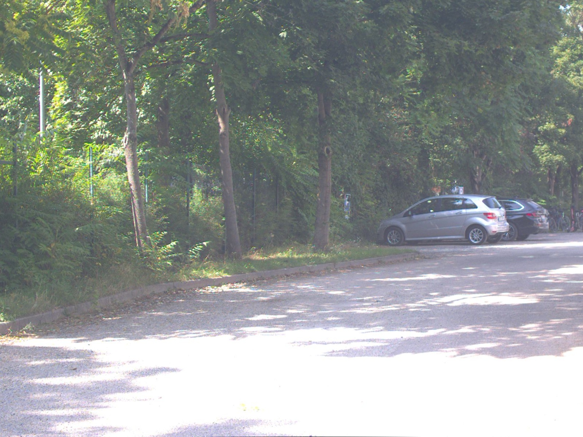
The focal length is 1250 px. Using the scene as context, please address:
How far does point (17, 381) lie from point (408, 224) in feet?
100

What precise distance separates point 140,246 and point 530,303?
6261mm

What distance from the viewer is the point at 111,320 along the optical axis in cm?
1487

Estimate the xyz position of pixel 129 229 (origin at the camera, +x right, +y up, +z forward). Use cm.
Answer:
(-232, -16, 1787)

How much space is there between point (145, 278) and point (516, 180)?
134ft

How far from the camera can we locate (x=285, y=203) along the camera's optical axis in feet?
109

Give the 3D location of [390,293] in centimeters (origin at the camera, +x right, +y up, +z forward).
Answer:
(145, -108, 1823)

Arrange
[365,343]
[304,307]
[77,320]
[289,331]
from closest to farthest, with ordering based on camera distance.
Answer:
1. [365,343]
2. [289,331]
3. [77,320]
4. [304,307]

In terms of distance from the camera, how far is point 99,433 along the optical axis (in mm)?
8209

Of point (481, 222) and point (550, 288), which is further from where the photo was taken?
point (481, 222)

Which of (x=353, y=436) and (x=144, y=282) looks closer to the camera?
(x=353, y=436)

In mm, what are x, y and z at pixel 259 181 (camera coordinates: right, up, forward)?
(-869, 1009, 34589)

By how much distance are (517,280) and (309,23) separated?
6.10 metres

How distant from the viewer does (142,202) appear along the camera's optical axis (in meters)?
21.0

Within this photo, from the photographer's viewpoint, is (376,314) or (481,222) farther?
(481,222)

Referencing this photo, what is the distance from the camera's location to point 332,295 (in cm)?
1806

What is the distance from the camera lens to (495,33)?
84.5ft

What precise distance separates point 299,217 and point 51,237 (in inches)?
721

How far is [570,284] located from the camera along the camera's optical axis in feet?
62.5

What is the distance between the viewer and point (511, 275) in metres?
21.1

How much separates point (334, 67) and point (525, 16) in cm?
404

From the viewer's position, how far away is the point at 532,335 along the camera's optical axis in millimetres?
12855

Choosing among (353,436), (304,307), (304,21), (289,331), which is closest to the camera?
(353,436)
